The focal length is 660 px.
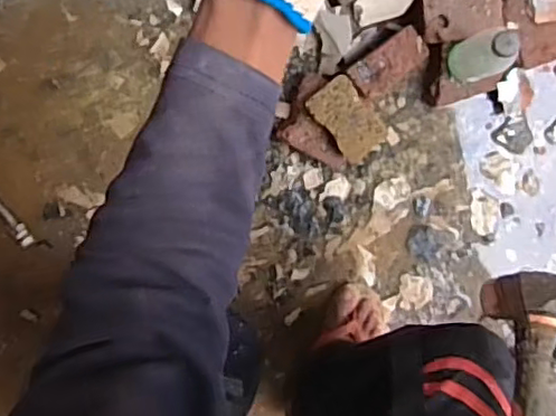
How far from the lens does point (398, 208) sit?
0.99 meters

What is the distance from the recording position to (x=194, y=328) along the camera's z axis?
320mm

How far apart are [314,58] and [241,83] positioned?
0.66 meters

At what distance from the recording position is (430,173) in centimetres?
98.3

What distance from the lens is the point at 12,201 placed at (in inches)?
38.92

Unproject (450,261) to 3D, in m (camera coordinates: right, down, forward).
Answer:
(0.256, 0.077, 0.994)

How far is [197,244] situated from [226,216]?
0.02 metres

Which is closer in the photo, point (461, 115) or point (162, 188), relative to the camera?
point (162, 188)

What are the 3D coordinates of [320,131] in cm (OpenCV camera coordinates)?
(5.9, -10.8, 91.5)

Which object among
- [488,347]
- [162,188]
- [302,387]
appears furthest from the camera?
[302,387]

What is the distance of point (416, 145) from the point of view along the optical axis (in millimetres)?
977

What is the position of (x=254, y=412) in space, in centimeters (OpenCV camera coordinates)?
(-3.6, 31.0, 103.4)

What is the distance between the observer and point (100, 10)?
93.7 cm

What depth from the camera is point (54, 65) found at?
0.96 m

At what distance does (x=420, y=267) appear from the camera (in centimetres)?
100.1

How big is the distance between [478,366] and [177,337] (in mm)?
401

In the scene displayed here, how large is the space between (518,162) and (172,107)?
30.40 inches

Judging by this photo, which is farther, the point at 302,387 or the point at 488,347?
the point at 302,387

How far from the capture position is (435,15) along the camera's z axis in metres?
0.86

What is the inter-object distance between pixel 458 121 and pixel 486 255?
0.668 ft

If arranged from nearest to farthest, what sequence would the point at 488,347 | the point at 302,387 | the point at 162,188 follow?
the point at 162,188 < the point at 488,347 < the point at 302,387

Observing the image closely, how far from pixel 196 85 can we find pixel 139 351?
5.00 inches
